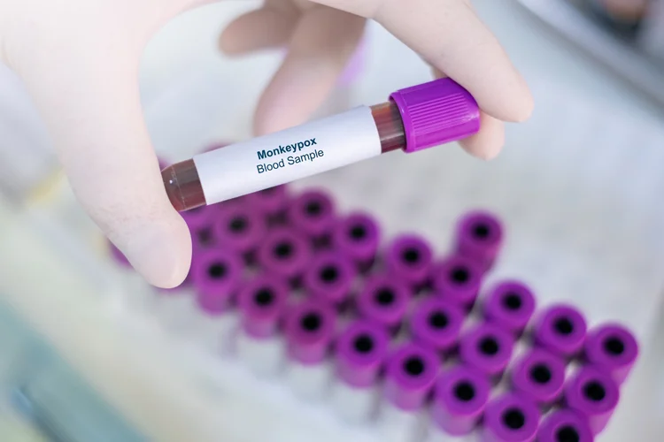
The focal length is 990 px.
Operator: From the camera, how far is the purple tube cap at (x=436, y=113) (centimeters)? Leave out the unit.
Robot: 25.2
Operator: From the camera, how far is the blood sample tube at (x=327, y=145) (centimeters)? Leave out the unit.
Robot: 24.6
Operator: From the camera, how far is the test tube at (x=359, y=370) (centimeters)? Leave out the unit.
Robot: 30.1
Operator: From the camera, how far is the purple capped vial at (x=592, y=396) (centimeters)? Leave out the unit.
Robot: 29.3
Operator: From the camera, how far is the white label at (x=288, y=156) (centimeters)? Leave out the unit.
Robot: 24.4
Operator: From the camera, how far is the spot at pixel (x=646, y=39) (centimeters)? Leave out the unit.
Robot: 34.8
